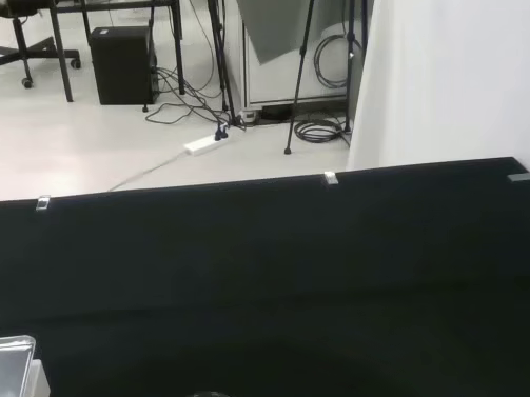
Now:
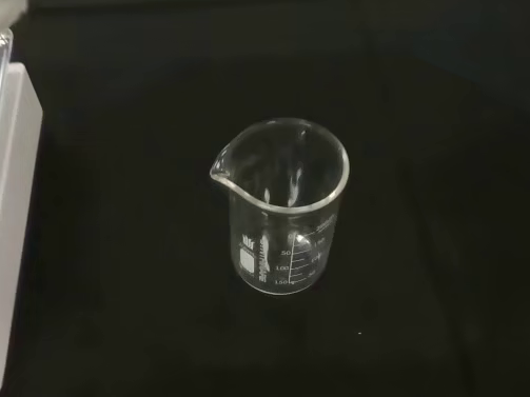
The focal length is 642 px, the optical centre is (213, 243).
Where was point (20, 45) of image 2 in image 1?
[36, 344]
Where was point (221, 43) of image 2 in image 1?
[176, 337]
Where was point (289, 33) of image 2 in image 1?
[223, 328]
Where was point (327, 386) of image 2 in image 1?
out of view
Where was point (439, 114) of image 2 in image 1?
[324, 383]
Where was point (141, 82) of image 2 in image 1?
[120, 366]
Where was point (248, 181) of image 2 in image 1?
out of view
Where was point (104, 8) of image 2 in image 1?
[96, 315]
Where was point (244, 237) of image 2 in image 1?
out of view
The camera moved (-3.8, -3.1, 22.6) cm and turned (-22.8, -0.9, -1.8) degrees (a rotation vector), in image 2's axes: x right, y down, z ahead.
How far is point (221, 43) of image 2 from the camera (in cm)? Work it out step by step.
In image 1: (176, 337)
Lens distortion: small
Without the rotation = (176, 337) rotated by (22.8, 0.9, 1.8) degrees = (187, 76)
Parallax in x = 187 - 221 = -34 px
Pixels from centre = 187 - 213 = -26 px
Depth = (focal length * move right - pixels from centre * move ahead) / parallax = (642 * (-3.8) - (-26) * 22.6) / (-34) = (-2439.6 - (-587.6)) / (-34) = -1852 / (-34) = 54.5 cm
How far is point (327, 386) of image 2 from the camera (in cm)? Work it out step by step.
In image 1: out of view, so can't triangulate
Depth by eye ~ 37.9 cm
